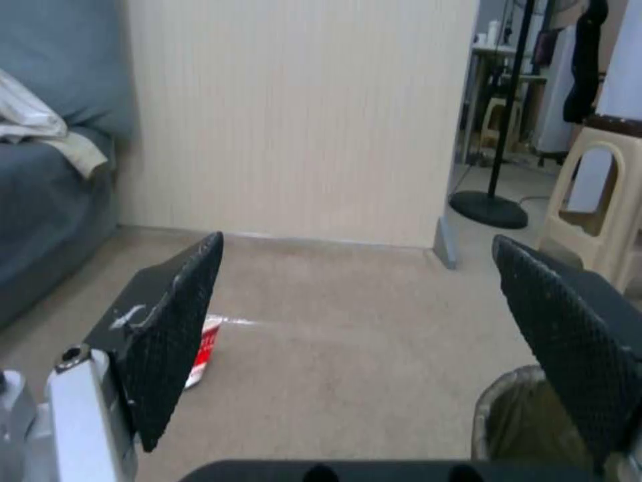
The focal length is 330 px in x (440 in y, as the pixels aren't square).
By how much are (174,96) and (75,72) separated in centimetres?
25.3

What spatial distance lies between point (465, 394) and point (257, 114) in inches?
33.13

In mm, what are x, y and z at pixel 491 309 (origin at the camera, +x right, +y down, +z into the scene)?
(505, 147, 966)

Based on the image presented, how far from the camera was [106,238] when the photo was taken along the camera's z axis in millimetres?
1021

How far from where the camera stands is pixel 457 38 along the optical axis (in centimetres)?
105.3

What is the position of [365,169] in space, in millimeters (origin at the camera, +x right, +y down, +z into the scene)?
(154, -193, 1142)

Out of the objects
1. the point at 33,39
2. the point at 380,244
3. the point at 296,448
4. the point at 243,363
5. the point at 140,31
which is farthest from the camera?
the point at 380,244

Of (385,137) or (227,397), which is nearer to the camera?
(227,397)

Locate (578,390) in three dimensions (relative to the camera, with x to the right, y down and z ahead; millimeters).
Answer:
(68, 29, 86)

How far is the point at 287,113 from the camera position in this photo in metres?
1.067

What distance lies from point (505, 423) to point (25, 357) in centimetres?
80.8

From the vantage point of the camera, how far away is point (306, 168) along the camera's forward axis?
44.14 inches

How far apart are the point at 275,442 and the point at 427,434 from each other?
279mm

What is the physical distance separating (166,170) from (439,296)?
929 mm

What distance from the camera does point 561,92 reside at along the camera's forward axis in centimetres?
278.9

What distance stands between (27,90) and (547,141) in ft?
11.456

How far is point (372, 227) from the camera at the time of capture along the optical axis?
1205 millimetres

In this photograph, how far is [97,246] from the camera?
0.963m

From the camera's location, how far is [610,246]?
3.440 ft

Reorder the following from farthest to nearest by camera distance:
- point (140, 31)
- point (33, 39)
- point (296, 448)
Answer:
point (140, 31)
point (33, 39)
point (296, 448)

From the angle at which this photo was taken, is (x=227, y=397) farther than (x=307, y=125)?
No

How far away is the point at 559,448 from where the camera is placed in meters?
0.361
